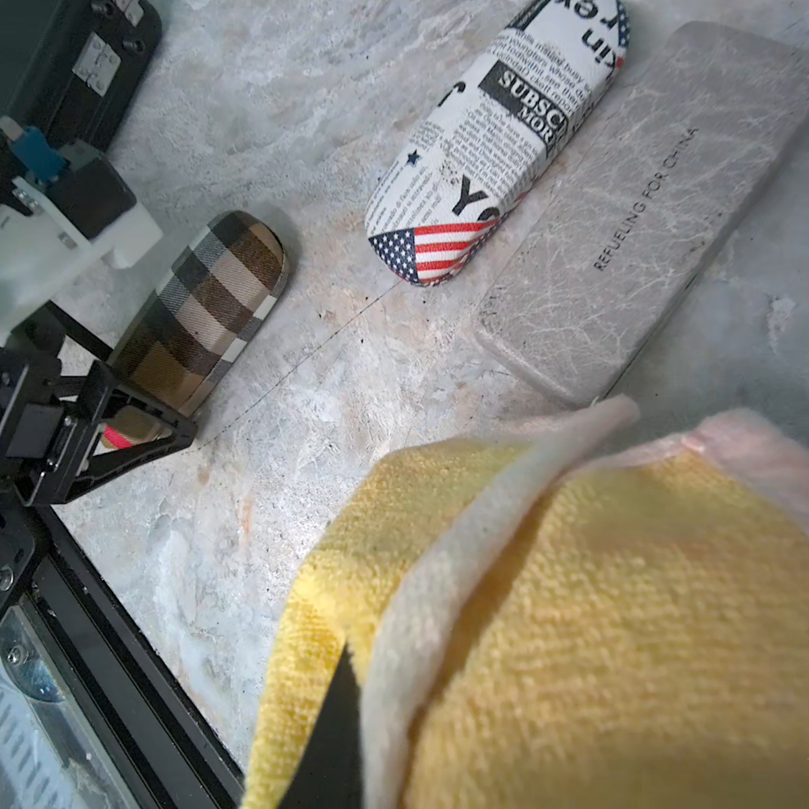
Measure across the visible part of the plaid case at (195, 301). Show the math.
Physical size ≈ 6.2 cm
Opposite edges: (165, 279), (248, 340)
Size in the image = √((248 - 165)² + (340 - 279)²) = 103 px
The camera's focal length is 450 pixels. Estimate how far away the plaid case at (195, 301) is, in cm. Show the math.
Distance = focal length · physical size / size in the image = 450 · 6.2 / 103 = 27.1 cm
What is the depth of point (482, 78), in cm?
23.7
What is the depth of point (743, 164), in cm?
18.8
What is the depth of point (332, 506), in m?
0.259
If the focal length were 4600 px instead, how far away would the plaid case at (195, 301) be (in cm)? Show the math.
Distance = focal length · physical size / size in the image = 4600 · 6.2 / 103 = 276.9 cm
